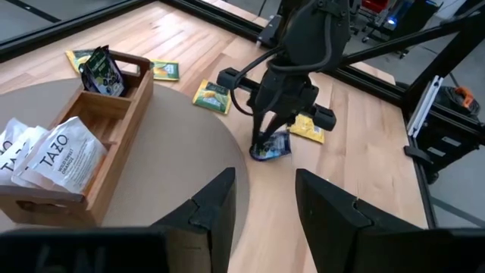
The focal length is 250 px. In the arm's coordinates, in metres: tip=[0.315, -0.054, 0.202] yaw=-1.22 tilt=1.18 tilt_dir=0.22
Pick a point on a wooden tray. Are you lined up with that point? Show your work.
Wooden tray: pixel (117, 150)
Spot straight below the gripper: below the picture
Error right in the picture ≈ -0.114 m
Error up in the picture ≈ 0.126 m
Picture right, in the arm's axes = (cos(yaw), sin(yaw)) = (cos(-1.22), sin(-1.22)) = (0.344, -0.939)
Picture up, in the arm's axes = (-sin(yaw), cos(yaw)) = (0.939, 0.344)
Move = error right × picture right + error up × picture up = -0.114 × (0.344, -0.939) + 0.126 × (0.939, 0.344) = (0.079, 0.150) m
New position = tip + move = (0.315, -0.054) + (0.079, 0.150) = (0.394, 0.096) m
Length of the move = √(0.079² + 0.150²) = 0.170 m
Lined up (within 0.02 m)? 0.170 ≥ 0.02, so no
